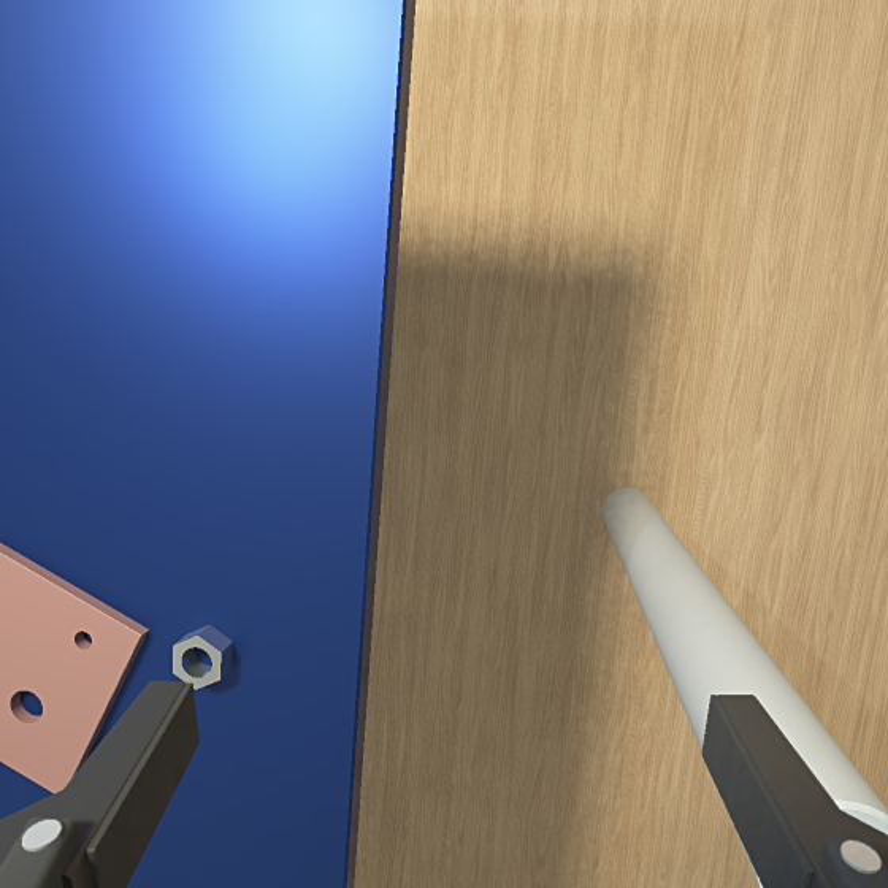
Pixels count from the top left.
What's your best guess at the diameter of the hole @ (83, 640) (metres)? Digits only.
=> 0.013
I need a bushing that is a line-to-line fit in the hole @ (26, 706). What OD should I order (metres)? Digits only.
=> 0.024
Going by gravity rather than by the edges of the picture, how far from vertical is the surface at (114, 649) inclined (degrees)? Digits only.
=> 90
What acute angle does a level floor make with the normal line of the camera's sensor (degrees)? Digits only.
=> 79
